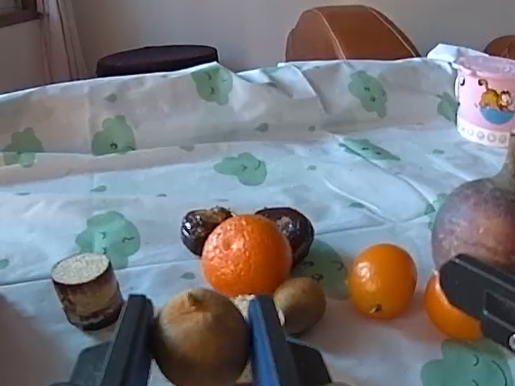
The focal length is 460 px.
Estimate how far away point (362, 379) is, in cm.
18.0
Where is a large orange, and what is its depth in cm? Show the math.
Location: (248, 254)
Edge pixels: (201, 255), (291, 255)
Apparent size = 291 - 201 = 90 px
Real size: about 4.6 cm
Depth = focal length * real size / apparent size = 460 * 4.6 / 90 = 23.5 cm
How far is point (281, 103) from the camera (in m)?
0.469
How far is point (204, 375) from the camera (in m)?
0.101
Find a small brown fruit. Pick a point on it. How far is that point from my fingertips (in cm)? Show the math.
Where the fingertips would meet: pixel (198, 313), depth: about 13.1 cm
Small brown fruit: pixel (201, 335), depth: about 10.2 cm
Ahead = object depth - fingertip depth = 10.2 - 13.1 = -2.9 cm
Right of the fingertips: about 0.1 cm
Down from the fingertips: about -0.2 cm
Distance = sqrt(ahead^2 + right^2 + down^2) = sqrt((-2.9)^2 + 0.1^2 + (-0.2)^2) = 2.9 cm
